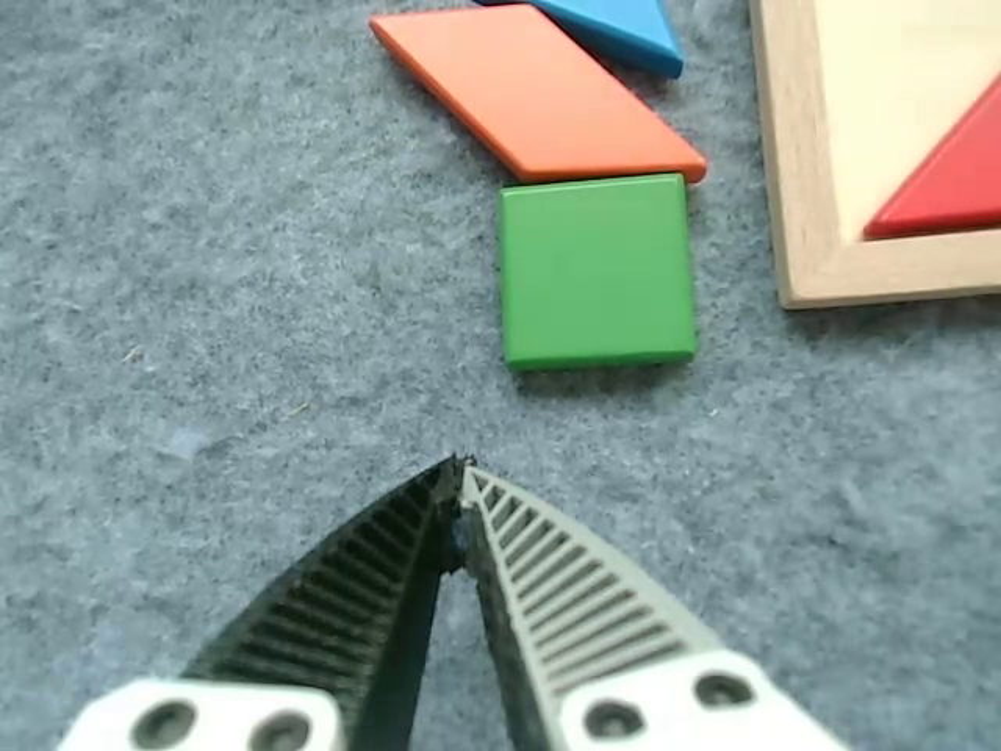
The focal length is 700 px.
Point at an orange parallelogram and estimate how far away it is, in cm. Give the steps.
Pixel: (537, 91)
Edge pixels: (489, 149), (581, 49)
Span in the image = √((581 - 489)² + (149 - 49)²) = 136 px
True span ≈ 2.6 cm
Distance = focal length × true span / span in the image = 700 × 2.6 / 136 = 13.4 cm
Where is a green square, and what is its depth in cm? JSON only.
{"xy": [598, 271], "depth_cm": 13.0}
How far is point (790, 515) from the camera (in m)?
0.129
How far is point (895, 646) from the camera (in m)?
0.123
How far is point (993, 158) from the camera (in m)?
0.123
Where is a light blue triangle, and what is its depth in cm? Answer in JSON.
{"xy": [623, 24], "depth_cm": 13.6}
